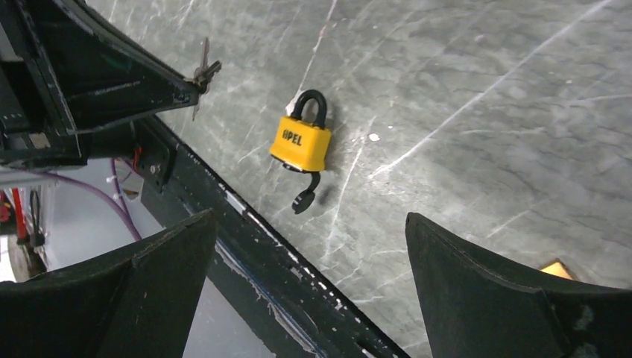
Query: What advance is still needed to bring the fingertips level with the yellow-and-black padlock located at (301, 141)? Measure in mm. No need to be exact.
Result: 107 millimeters
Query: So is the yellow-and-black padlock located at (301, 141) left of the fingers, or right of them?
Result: left
